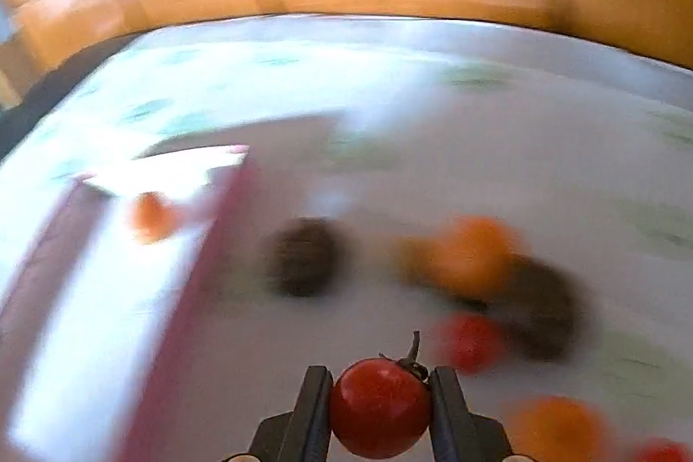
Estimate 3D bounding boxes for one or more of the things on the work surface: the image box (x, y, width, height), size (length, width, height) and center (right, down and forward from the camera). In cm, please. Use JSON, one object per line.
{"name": "dark brown round fruit", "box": [270, 218, 74, 79], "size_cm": [3.8, 3.7, 2.5], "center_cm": [-1.9, 1.8, 24.4]}

